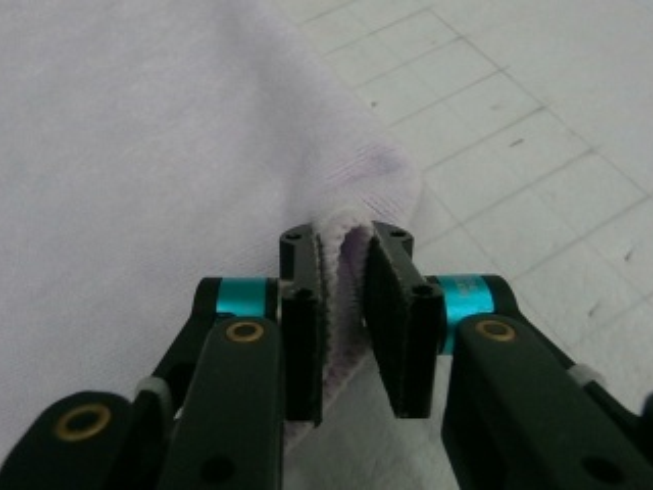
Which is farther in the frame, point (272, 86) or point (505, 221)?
point (272, 86)

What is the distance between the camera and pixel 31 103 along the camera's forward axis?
15.2cm

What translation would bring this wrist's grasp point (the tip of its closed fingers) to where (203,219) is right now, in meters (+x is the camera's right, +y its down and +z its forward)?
(-0.034, -0.013, 0.005)

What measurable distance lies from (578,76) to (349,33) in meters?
0.077

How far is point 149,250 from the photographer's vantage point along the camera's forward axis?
0.127 meters

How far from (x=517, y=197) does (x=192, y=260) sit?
90 millimetres

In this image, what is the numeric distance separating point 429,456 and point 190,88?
0.448 ft

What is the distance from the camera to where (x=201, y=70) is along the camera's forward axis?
6.26 inches

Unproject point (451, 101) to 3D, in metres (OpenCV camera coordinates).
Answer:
(0.040, -0.046, 0.145)

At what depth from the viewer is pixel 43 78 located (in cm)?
15.7

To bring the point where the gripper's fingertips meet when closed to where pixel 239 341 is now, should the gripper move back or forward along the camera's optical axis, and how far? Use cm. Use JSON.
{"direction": "back", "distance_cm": 4.6}

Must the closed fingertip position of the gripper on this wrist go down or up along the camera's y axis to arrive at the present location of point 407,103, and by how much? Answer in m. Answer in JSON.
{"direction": "up", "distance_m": 0.052}

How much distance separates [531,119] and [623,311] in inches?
2.45

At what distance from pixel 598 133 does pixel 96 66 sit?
171mm

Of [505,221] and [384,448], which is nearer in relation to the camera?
[384,448]

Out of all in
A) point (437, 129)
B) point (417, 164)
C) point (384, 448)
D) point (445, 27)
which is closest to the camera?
point (384, 448)

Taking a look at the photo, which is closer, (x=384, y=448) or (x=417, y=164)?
(x=384, y=448)

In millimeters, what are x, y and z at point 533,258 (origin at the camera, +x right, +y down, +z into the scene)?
(53, 3, 119)

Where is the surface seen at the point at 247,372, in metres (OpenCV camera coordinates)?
(-0.011, 0.018, 0.060)

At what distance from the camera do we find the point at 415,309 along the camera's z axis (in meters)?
0.076

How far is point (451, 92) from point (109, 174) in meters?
0.114

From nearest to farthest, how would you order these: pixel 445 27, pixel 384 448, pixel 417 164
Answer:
1. pixel 384 448
2. pixel 417 164
3. pixel 445 27

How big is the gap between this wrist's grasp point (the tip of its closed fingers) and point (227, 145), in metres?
0.054

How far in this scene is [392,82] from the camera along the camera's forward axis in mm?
150

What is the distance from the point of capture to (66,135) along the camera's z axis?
0.476ft

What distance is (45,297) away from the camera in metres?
0.119

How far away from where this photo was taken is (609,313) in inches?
4.36
